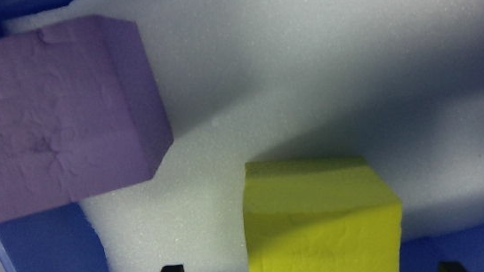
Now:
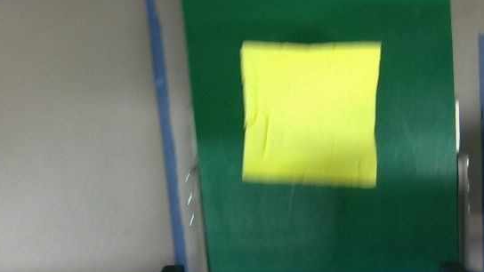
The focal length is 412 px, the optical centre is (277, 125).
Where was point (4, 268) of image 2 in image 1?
out of view
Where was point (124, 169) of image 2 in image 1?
out of view
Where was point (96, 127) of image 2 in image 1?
out of view
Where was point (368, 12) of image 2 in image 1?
out of view
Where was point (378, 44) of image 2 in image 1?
out of view
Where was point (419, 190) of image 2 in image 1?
out of view
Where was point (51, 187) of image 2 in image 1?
out of view
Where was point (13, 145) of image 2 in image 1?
out of view
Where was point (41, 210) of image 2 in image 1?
out of view
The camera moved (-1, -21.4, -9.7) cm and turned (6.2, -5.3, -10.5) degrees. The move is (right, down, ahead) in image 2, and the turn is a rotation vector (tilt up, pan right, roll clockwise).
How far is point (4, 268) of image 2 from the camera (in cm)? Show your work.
In image 1: out of view, so can't triangulate
Depth ~ 34.2 cm
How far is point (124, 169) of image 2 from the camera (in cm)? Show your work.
In image 1: out of view, so can't triangulate
Depth ~ 32.2 cm
